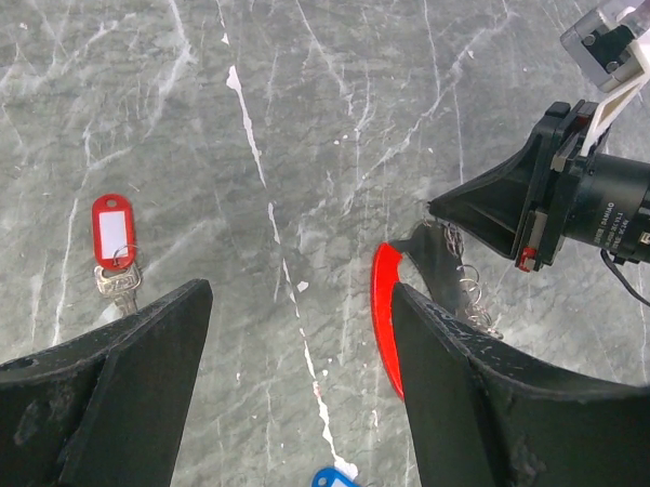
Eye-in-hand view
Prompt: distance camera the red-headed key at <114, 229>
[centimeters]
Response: 25.2 centimeters from the camera.

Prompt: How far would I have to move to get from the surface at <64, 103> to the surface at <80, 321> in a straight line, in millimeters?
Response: Straight line: 140 millimeters.

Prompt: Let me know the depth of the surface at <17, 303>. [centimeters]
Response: Estimated at 22.6 centimeters.

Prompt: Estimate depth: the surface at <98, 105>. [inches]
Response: Looks like 10.7 inches.

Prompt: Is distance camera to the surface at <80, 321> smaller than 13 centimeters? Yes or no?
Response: No

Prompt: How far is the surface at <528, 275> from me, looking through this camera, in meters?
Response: About 0.385 meters from the camera.

